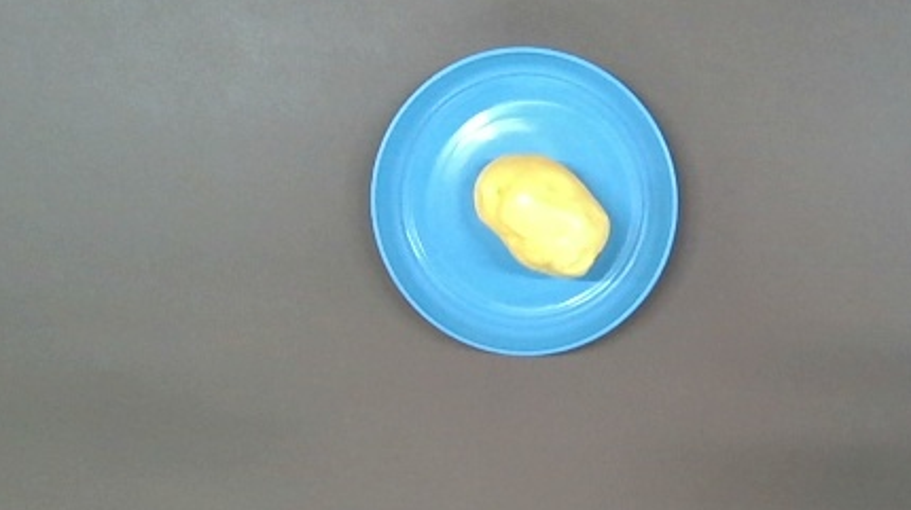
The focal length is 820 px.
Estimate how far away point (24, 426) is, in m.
0.592
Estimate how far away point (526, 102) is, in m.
0.532
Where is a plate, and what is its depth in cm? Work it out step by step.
Position in the image: (498, 102)
Endpoints: (524, 47), (524, 354)
Apparent size = 354 - 47 = 307 px
Actual size ~ 19.9 cm
Distance = focal length * actual size / apparent size = 820 * 19.9 / 307 = 53.2 cm
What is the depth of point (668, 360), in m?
0.568
